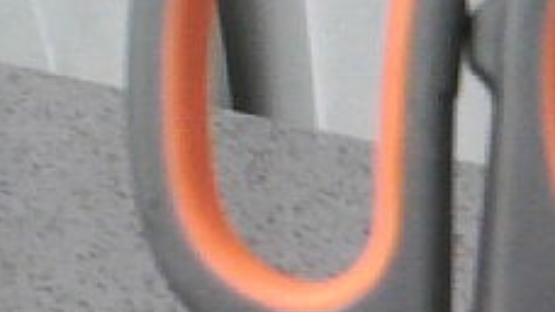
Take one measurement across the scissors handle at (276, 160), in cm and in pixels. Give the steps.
Actual size ≈ 3.2 cm
Edge pixels: (132, 149), (447, 175)
Apparent size = √((447 − 132)² + (175 − 149)²) = 316 px
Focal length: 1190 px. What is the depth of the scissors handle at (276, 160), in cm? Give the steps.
Depth = focal length × actual size / apparent size = 1190 × 3.2 / 316 = 12.1 cm
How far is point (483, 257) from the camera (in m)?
0.115
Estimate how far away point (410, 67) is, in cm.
11.2
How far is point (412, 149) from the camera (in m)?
0.111
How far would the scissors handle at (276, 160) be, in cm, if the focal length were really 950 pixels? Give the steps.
Depth = focal length × actual size / apparent size = 950 × 3.2 / 316 = 9.6 cm
